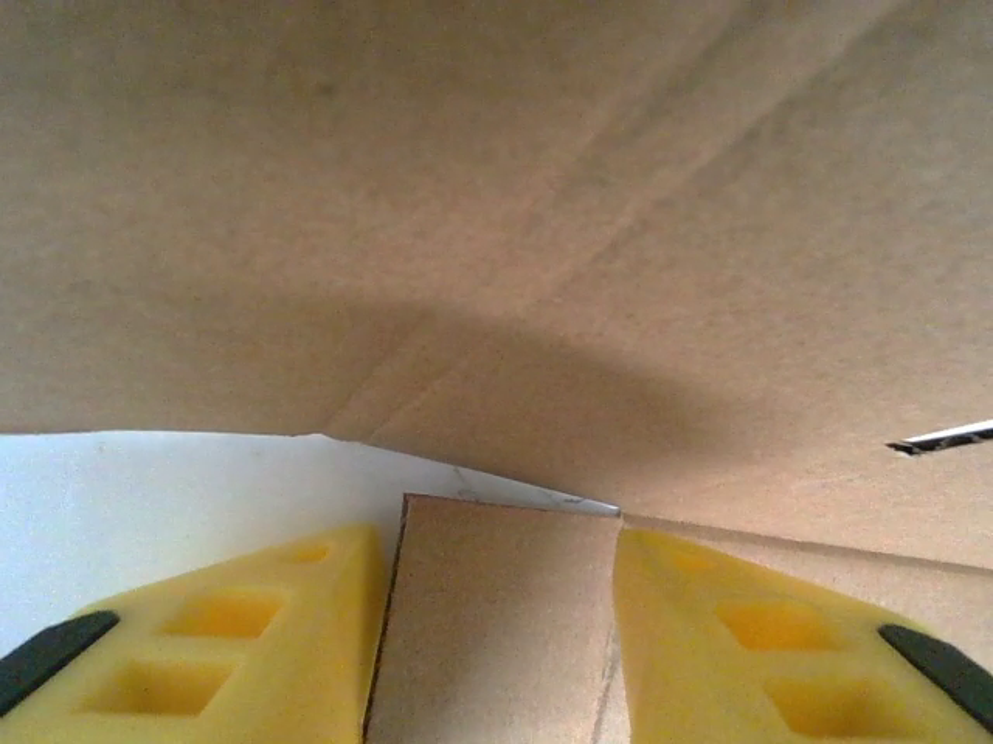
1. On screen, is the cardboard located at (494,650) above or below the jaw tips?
below
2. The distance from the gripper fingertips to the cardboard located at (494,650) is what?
2.0 centimetres
